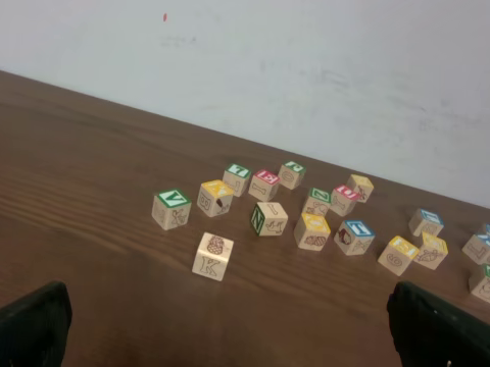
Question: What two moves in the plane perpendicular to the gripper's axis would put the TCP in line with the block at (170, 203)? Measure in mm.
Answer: Left 59 millimeters / down 101 millimeters

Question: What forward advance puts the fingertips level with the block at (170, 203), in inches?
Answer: 9.3 inches

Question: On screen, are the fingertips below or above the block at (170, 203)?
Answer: Below

